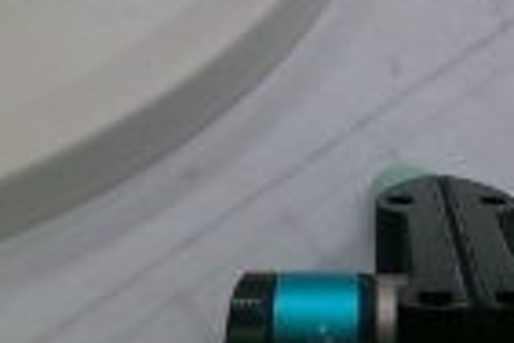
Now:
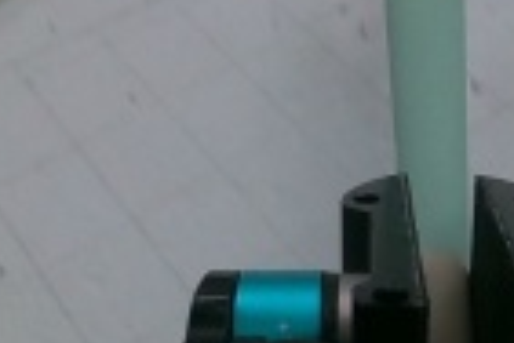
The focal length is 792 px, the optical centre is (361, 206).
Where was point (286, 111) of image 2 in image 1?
out of view
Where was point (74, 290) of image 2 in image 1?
out of view
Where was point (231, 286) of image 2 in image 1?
on the gripper
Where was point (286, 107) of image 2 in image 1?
out of view
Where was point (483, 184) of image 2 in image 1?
on the gripper
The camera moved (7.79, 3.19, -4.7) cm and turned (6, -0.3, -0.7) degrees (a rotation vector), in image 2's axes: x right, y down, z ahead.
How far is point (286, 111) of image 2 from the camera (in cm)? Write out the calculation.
Same point in image 1: out of view, so can't triangulate
Depth by eye ≈ 17.0 cm
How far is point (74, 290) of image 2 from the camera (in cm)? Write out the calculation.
Same point in image 1: out of view, so can't triangulate
Depth by eye ≈ 14.1 cm
